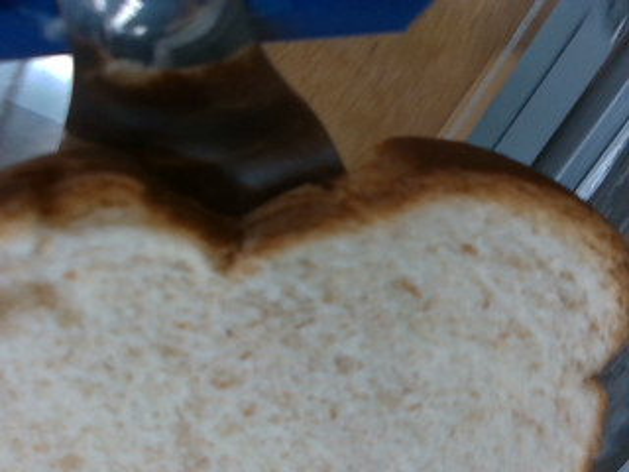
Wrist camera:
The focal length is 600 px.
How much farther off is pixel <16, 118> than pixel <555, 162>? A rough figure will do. 4 centimetres
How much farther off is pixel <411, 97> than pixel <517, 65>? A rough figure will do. 6 centimetres
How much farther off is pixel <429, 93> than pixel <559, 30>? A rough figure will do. 7 centimetres
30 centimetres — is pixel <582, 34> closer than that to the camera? yes
